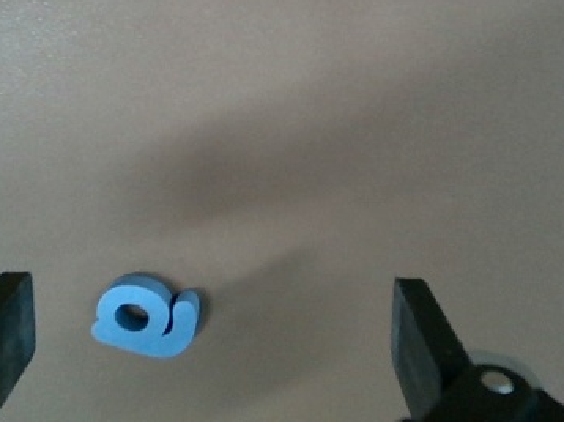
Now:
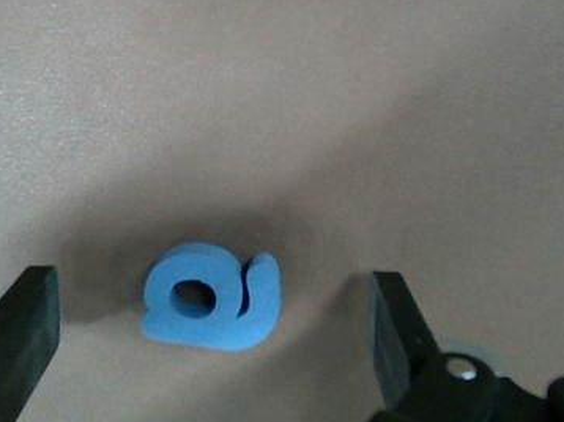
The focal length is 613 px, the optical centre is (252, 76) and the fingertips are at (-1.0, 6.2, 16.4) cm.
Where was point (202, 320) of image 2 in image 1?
[137, 333]
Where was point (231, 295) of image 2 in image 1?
[160, 318]
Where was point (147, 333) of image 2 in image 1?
[95, 337]
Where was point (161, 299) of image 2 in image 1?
[108, 315]
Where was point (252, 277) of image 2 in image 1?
[177, 308]
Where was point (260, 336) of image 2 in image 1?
[178, 349]
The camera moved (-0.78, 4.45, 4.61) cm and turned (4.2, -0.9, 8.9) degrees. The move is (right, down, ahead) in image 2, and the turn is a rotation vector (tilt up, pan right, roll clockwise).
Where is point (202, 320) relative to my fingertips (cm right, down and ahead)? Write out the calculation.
In image 1: (137, 333)
Lens distortion: small
With the camera's turn undone = (137, 333) rotated by (-4.2, 0.9, -8.9) degrees = (189, 401)
Parallax in y = 401 − 320 = 81 px
Pixels from centre = 401 − 76 = 325 px
Depth = (focal length × move down − pixels from centre × move ahead) ÷ parallax = (613 × 4.45 − 325 × 4.61) ÷ 81 = (2727.85 − 1498.25) ÷ 81 = 1229.6 ÷ 81 = 15.2 cm
Right of the camera = (x − centre x) × depth ÷ focal length = (202 − 252) × 15.2 ÷ 613 = -1.2 cm
Down from the camera = (y − centre y) × depth ÷ focal length = (320 − 76) × 15.2 ÷ 613 = 6.1 cm
Offset = (right, down, depth) − fingertips = (-1.2, 6.1, 15.2) − (-1.0, 6.2, 16.4) = (-0.2, -0.1, -1.2) cm
Between the fingers? yes
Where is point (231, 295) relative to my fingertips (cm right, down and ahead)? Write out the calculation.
In image 1: (160, 318)
Lens distortion: small
With the camera's turn undone = (160, 318) rotated by (-4.2, 0.9, -8.9) degrees = (210, 382)
Parallax in y = 382 − 295 = 87 px
Pixels from centre = 382 − 76 = 306 px
Depth = (focal length × move down − pixels from centre × move ahead) ÷ parallax = (613 × 4.45 − 306 × 4.61) ÷ 87 = (2727.85 − 1410.66) ÷ 87 = 1317.19 ÷ 87 = 15.1 cm
Right of the camera = (x − centre x) × depth ÷ focal length = (231 − 252) × 15.1 ÷ 613 = -0.5 cm
Down from the camera = (y − centre y) × depth ÷ focal length = (295 − 76) × 15.1 ÷ 613 = 5.4 cm
Offset = (right, down, depth) − fingertips = (-0.5, 5.4, 15.1) − (-1.0, 6.2, 16.4) = (0.5, -0.8, -1.3) cm
Between the fingers? yes
